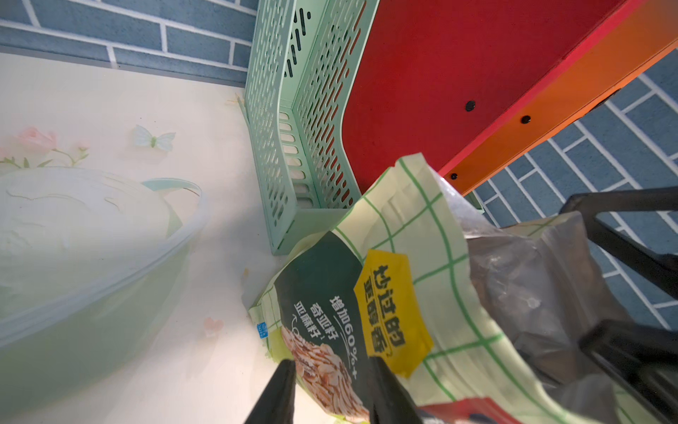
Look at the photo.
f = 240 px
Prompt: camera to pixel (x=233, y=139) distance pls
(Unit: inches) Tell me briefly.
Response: 13.6 inches.

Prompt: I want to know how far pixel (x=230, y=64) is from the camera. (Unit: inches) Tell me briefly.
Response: Depth: 15.7 inches.

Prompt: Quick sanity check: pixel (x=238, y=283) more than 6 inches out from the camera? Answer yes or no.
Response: Yes

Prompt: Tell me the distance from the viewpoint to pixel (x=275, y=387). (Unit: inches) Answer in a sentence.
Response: It's about 2.9 inches away.

